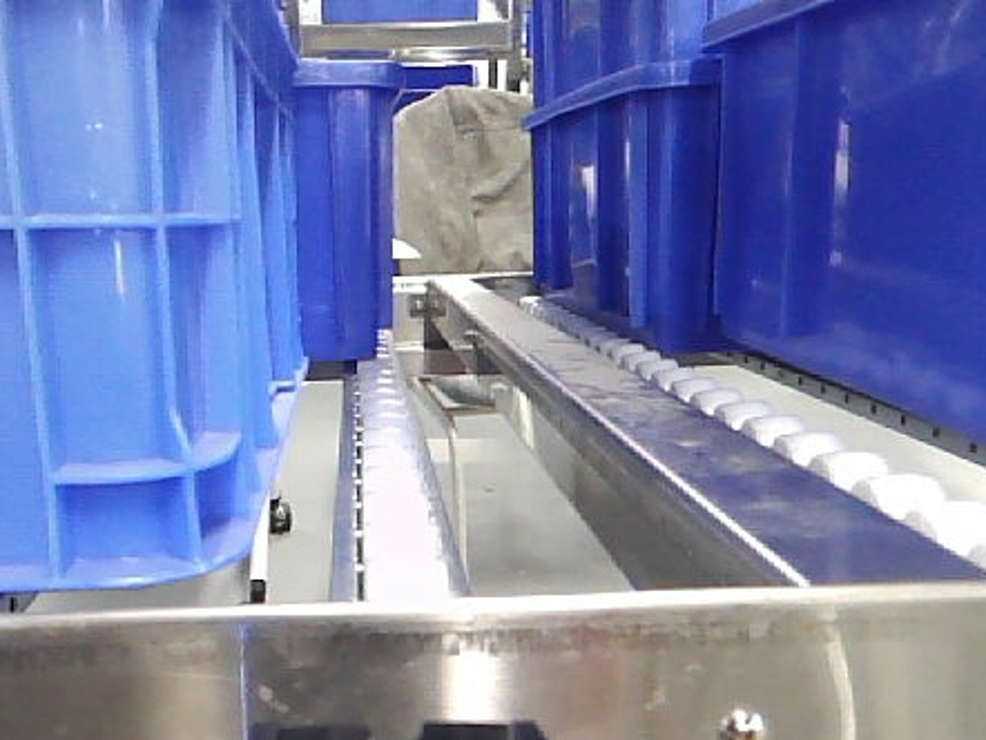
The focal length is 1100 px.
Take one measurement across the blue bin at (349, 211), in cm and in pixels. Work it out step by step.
True size ≈ 19.0 cm
Edge pixels: (349, 61), (349, 359)
Size in pixels = 359 - 61 = 298 px
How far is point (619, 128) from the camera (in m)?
0.690
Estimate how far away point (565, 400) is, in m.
0.559
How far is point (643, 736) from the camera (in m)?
0.210
